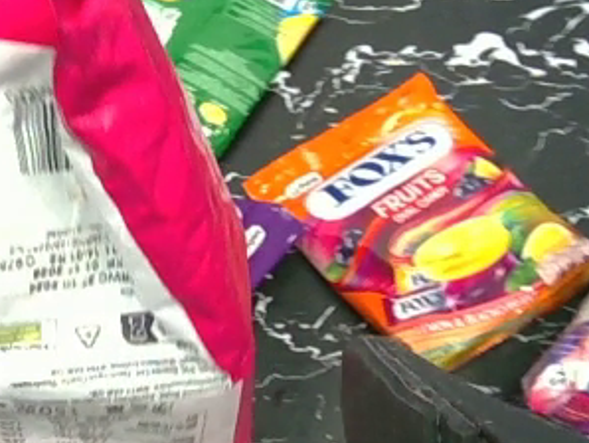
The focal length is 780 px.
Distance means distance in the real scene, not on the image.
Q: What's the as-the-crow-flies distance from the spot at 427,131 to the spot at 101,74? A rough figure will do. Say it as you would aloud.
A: three hundred sixty-three millimetres
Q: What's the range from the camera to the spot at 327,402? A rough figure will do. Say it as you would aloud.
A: four hundred thirty-two millimetres
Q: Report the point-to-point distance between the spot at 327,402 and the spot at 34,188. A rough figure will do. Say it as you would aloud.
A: three hundred seven millimetres
